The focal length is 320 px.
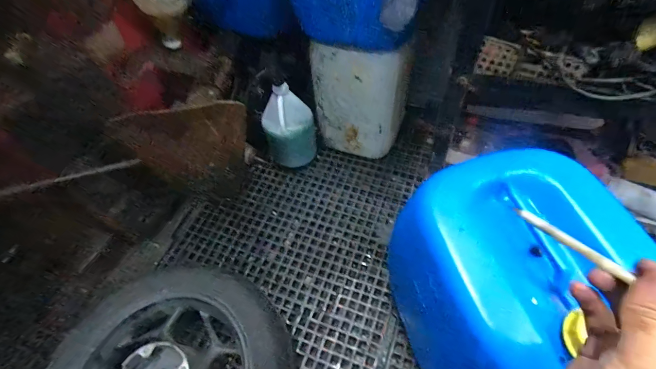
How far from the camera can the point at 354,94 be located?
0.797 m

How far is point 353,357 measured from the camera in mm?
707

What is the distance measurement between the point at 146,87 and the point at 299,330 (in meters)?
0.769

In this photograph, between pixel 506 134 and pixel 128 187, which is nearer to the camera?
pixel 128 187

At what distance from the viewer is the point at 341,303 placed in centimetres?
77.8

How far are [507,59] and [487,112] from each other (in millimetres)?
312

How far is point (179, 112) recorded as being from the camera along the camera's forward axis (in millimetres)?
713

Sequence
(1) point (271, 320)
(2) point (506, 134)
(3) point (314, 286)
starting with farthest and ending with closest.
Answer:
(2) point (506, 134)
(3) point (314, 286)
(1) point (271, 320)

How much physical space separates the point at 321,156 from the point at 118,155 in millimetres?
574

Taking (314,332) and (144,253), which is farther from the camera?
(144,253)

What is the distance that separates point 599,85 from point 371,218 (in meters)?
0.573

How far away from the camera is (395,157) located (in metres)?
1.025

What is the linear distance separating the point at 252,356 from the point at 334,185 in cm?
52.3

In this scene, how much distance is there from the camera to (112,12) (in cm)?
70.2

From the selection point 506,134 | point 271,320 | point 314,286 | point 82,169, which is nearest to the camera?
point 82,169

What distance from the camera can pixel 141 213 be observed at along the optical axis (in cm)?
78.3

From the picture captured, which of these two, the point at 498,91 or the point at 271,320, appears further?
the point at 498,91

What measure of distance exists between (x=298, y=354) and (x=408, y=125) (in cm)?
72.3

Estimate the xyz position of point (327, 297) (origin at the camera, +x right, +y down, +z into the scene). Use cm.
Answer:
(0.0, 28.3, 78.6)

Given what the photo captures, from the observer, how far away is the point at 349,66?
29.51 inches

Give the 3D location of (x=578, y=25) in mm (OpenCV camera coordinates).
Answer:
(451, -286, 563)

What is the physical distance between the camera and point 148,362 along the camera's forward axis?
0.613 metres

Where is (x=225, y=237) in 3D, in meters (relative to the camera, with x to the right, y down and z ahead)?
(-0.289, 0.151, 0.900)
